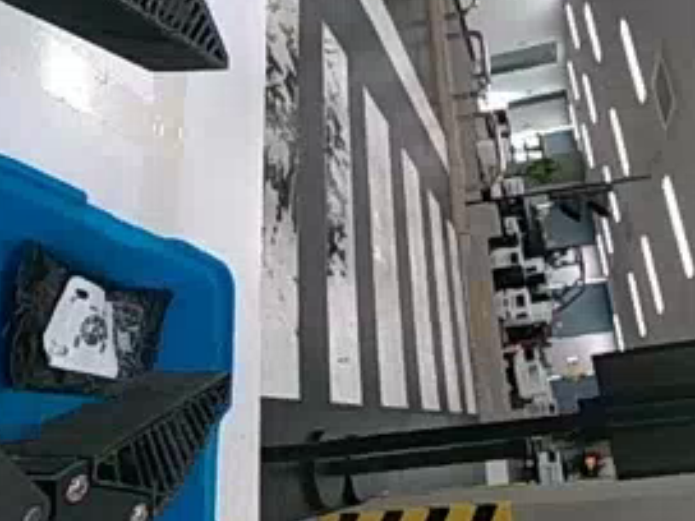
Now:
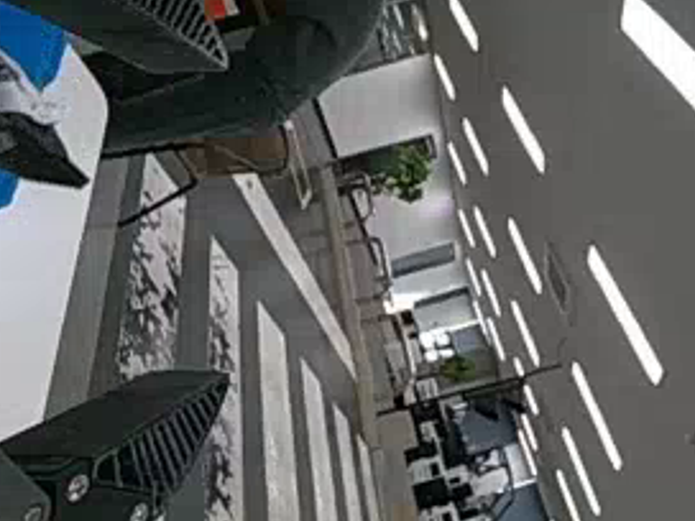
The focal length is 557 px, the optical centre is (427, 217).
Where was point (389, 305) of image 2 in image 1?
[483, 103]
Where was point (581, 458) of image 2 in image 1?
[655, 264]
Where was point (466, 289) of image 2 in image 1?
[563, 93]
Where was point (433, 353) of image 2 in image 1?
[522, 154]
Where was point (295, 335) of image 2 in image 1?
[397, 124]
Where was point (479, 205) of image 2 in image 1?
[590, 2]
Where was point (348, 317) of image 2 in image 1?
[445, 111]
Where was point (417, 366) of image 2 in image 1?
[507, 165]
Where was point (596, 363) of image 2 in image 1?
[688, 178]
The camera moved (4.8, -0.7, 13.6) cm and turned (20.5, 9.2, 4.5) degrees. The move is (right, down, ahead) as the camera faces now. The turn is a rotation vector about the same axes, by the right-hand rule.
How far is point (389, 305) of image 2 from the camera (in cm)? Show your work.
Same point in image 1: (483, 103)
Lens distortion: small
Corrected for the turn = (483, 103) rotated by (-20.5, -9.2, -4.5) degrees = (391, 304)
Disparity in x = 391 − 389 = 2 px, too small to triangulate
Depth ≈ 826.0 cm
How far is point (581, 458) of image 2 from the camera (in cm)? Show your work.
Same point in image 1: (655, 264)
Lens distortion: small
Corrected for the turn = (655, 264) rotated by (-20.5, -9.2, -4.5) degrees = (582, 456)
Disparity in y = 456 − 458 = -2 px, too small to triangulate
Depth ≈ 758.8 cm
